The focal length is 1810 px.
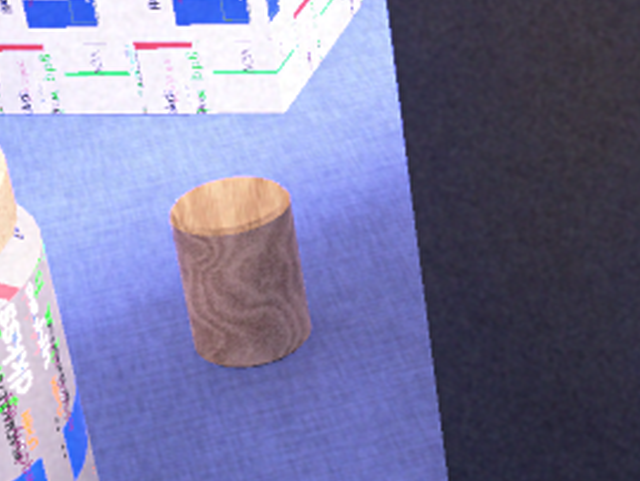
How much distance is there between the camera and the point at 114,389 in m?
0.497

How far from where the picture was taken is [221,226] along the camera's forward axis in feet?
1.567

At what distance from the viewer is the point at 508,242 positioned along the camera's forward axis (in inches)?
14.24

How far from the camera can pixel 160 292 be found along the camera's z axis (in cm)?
54.2

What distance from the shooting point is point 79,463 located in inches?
15.04

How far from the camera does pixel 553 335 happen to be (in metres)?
0.360

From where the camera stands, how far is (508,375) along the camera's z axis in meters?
0.381

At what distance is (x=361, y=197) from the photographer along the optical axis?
57.9cm

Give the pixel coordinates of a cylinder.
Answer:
[240, 271]
